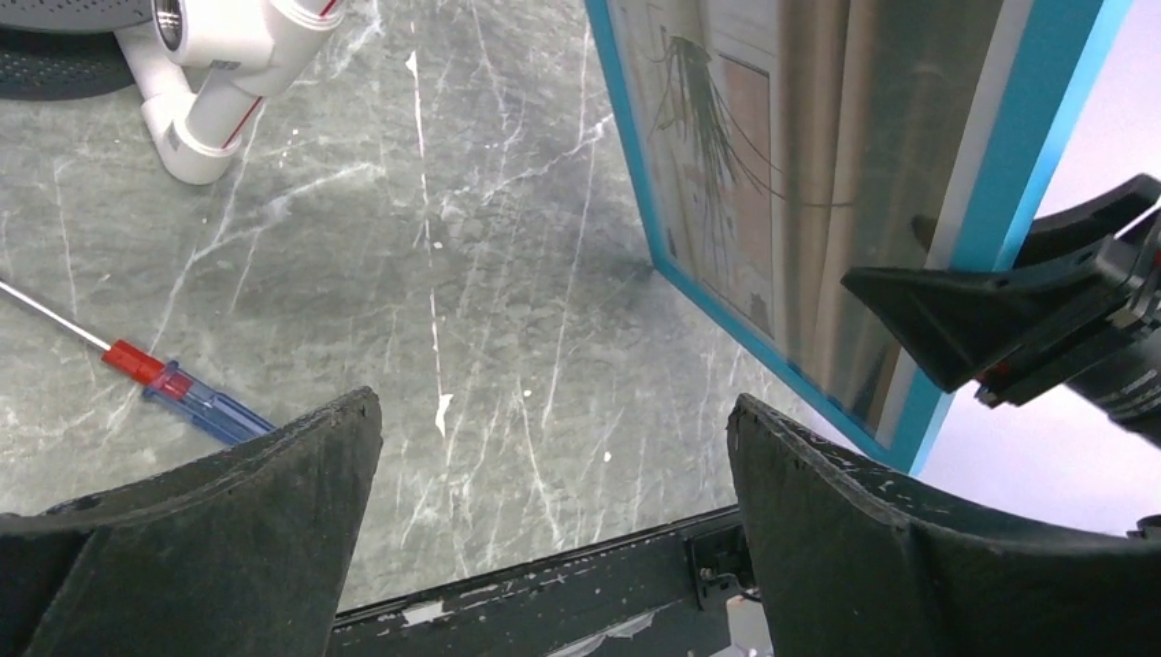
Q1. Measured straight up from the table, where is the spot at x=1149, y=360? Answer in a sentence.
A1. Measured up from the table, the spot at x=1149, y=360 is at 15.0 inches.

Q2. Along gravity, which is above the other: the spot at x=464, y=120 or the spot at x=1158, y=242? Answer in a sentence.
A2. The one that's higher is the spot at x=1158, y=242.

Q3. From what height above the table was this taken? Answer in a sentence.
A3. The camera is 15.3 inches above the table.

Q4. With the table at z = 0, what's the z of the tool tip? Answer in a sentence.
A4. To bring its tips level with the table, the hand must descend 10.9 inches.

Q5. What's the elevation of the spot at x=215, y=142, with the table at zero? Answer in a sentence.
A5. Relative to the table, the height of the spot at x=215, y=142 is 2.3 inches.

